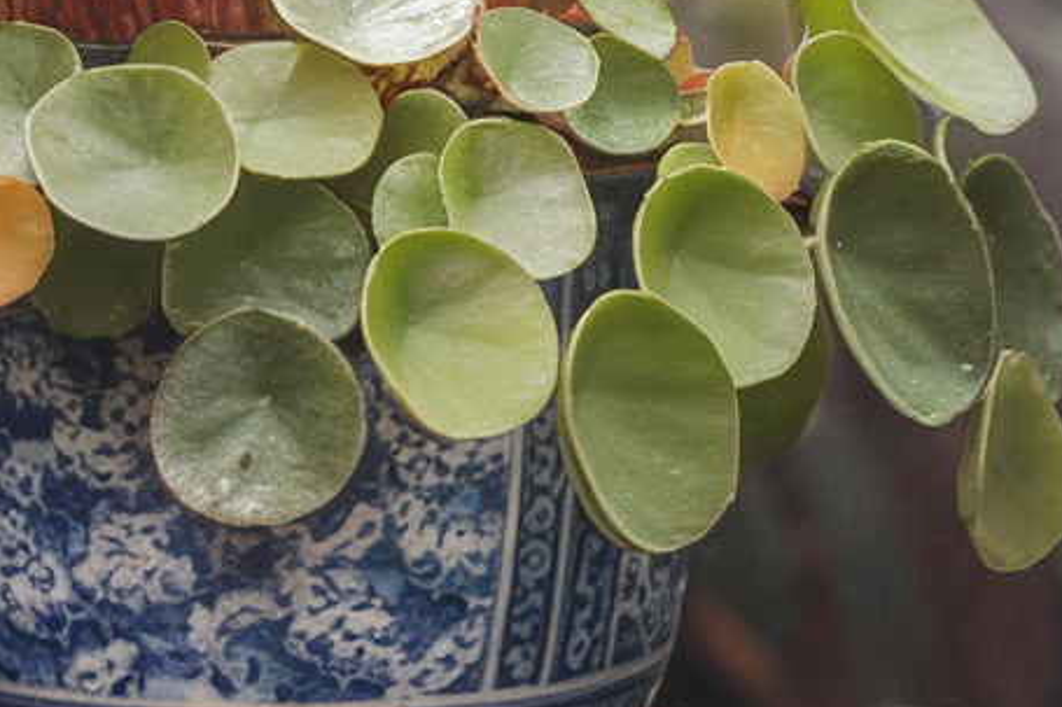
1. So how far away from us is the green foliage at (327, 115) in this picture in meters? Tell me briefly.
About 0.967 meters from the camera.
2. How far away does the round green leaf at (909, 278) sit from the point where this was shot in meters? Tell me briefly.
About 1.001 meters.
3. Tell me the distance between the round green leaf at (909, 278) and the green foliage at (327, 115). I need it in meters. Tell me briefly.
Just about 0.161 meters.
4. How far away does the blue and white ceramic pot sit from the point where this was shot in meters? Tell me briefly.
The camera is 0.965 meters from the blue and white ceramic pot.
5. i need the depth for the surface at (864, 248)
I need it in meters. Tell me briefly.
Maybe 0.999 meters.
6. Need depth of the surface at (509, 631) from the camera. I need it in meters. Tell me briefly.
The depth is 0.980 meters.
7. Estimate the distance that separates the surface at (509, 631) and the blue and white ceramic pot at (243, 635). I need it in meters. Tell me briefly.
Around 0.069 meters, point to point.
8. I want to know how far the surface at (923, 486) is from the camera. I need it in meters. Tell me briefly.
It's roughly 1.442 meters from the lens.
